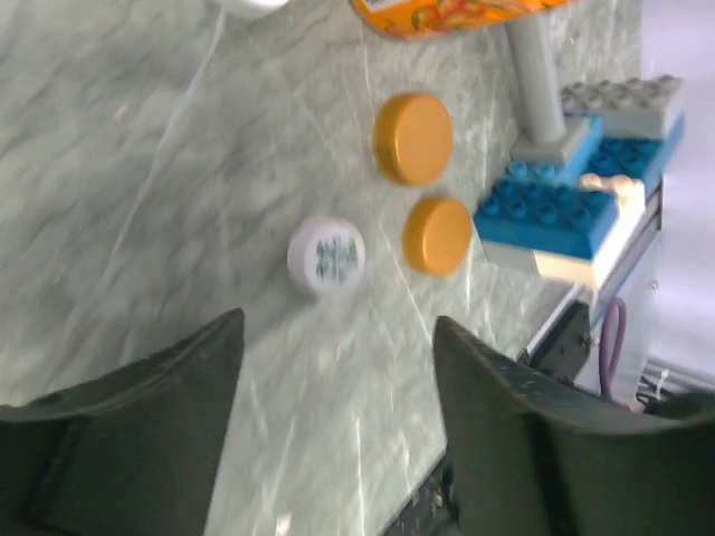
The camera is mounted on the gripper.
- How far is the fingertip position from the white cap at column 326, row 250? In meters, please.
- 0.032m
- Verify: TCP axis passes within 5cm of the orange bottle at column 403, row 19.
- No
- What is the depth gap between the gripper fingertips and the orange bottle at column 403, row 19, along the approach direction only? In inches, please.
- 3.5in
